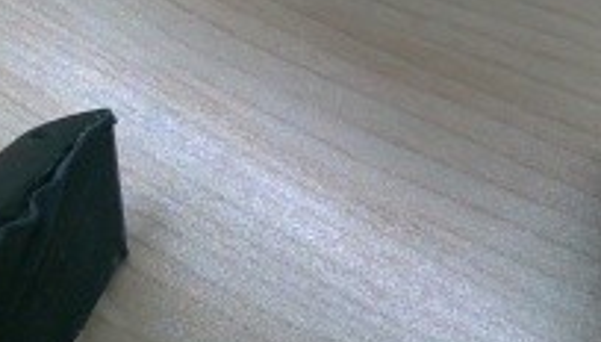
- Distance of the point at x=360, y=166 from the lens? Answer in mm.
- 105 millimeters
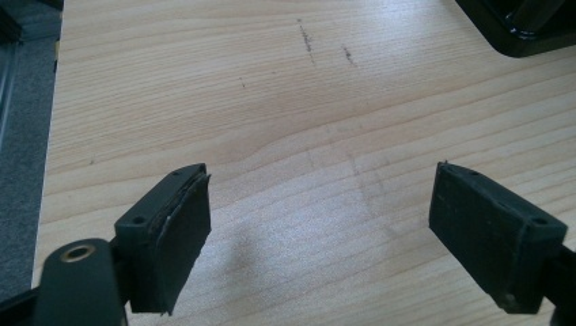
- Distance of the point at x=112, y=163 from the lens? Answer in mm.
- 147 millimeters
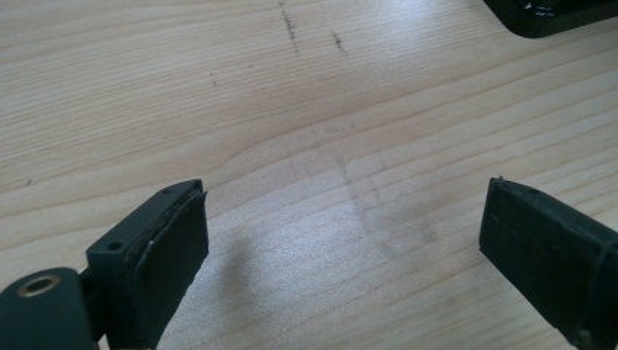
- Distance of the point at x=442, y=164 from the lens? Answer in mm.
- 128 millimeters
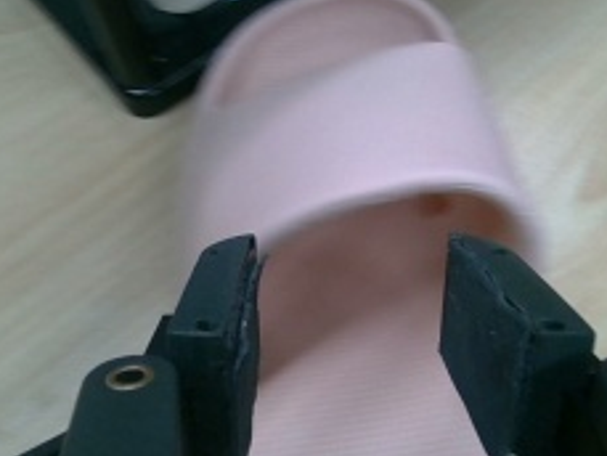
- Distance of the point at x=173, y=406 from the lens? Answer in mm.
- 63 millimeters
